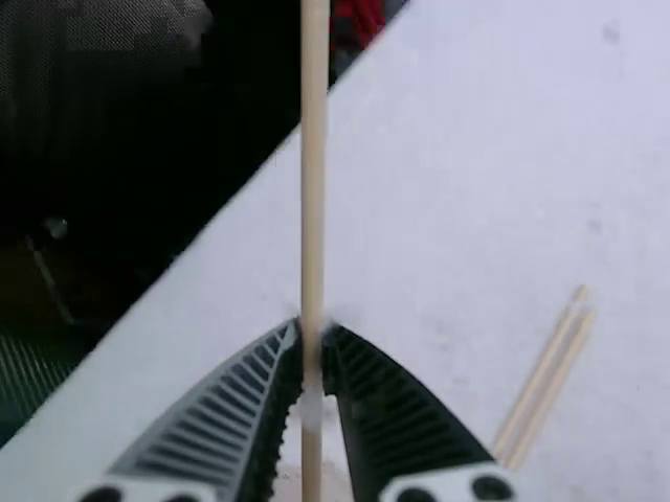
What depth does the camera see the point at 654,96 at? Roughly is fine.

roughly 0.32 metres

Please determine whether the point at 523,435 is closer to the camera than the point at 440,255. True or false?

true

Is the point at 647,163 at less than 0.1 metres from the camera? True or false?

false

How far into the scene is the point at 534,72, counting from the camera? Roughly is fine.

roughly 0.35 metres

